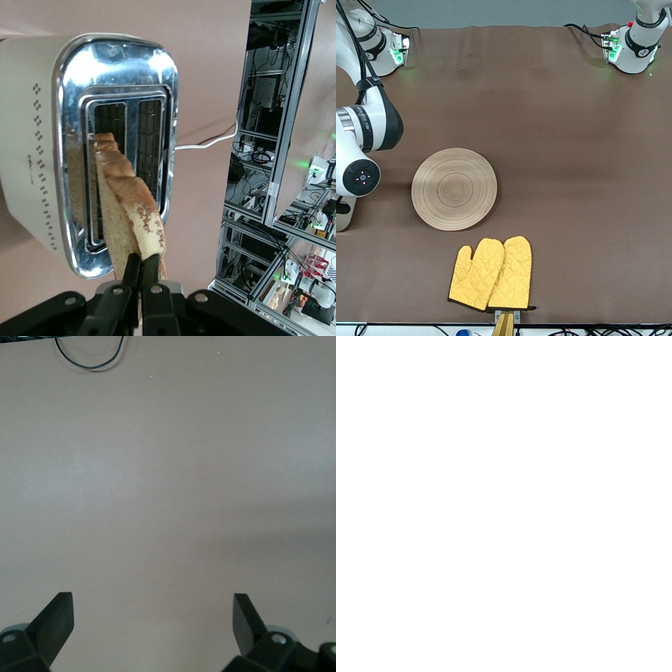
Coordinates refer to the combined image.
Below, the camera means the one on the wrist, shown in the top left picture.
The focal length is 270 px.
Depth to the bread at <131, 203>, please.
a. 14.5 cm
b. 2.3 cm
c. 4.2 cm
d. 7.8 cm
a.
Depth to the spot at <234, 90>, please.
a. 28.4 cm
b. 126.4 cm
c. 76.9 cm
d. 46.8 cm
c.
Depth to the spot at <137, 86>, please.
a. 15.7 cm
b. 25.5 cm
b.
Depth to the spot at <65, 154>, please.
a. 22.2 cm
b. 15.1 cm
a.
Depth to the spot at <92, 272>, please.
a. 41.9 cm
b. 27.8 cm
b.
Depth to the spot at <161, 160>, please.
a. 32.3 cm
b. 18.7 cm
a.
